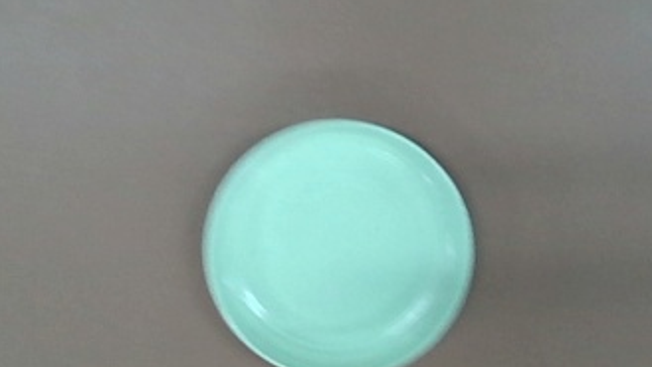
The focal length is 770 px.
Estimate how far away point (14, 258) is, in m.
0.60
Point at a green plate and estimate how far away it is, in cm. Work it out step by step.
Location: (339, 246)
Opposite edges: (203, 250), (474, 250)
Size in pixels = 474 - 203 = 271 px
Real size: about 20.4 cm
Depth = focal length * real size / size in pixels = 770 * 20.4 / 271 = 58.0 cm
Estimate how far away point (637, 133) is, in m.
0.59
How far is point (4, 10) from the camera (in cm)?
56.7
